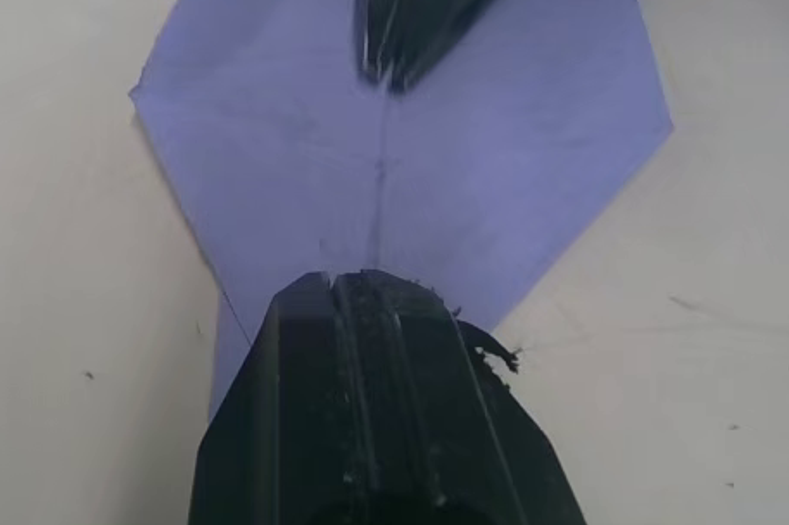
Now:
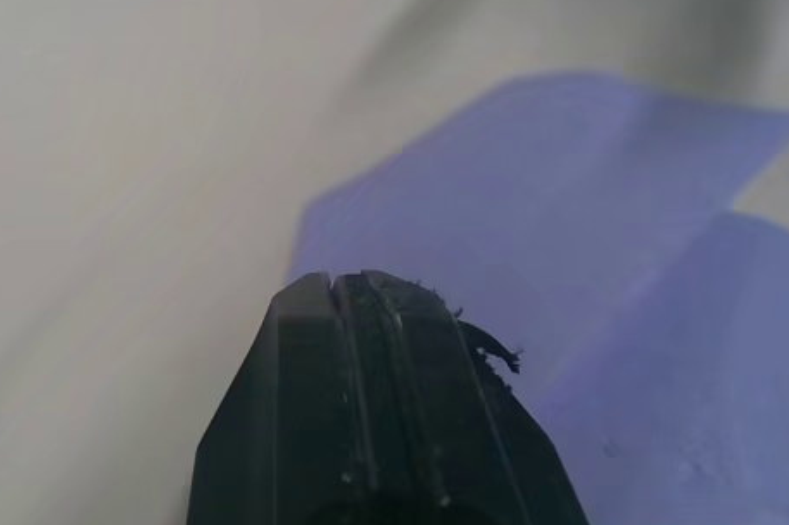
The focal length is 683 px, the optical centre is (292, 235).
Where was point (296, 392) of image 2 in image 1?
on the gripper
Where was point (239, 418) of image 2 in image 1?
on the gripper
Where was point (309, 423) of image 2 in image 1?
on the gripper
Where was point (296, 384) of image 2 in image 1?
on the gripper
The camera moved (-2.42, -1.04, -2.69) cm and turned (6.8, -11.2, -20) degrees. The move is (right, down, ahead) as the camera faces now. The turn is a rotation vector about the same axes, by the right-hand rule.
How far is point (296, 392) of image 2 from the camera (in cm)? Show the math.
Same point in image 1: it moves with the camera, so can't triangulate
Estimated depth ≈ 6.3 cm
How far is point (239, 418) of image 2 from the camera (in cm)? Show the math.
Same point in image 1: it moves with the camera, so can't triangulate
Estimated depth ≈ 6.6 cm
